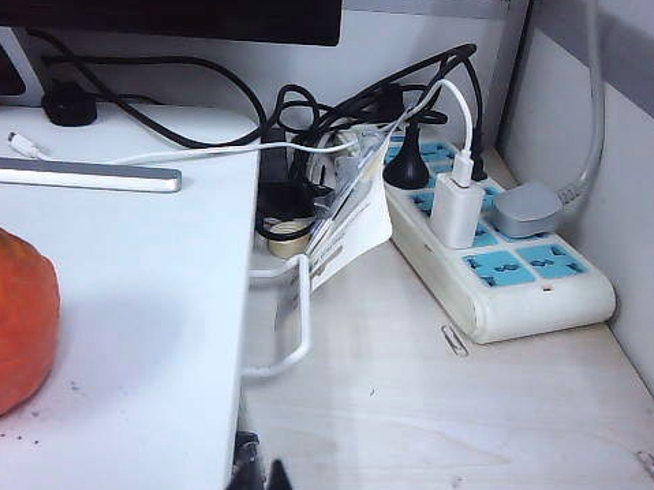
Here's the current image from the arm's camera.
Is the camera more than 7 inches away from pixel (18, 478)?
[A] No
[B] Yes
B
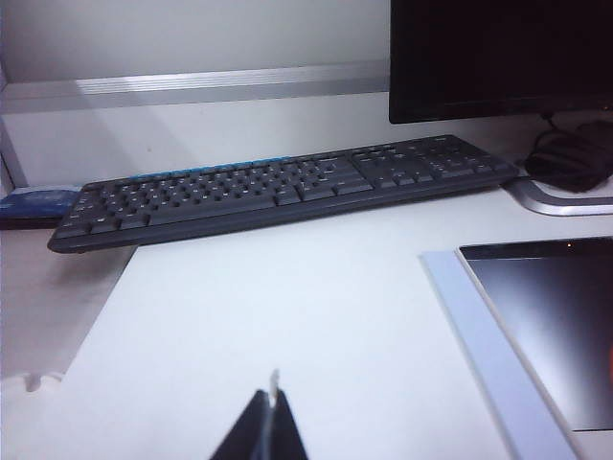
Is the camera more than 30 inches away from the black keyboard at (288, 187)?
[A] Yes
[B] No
B
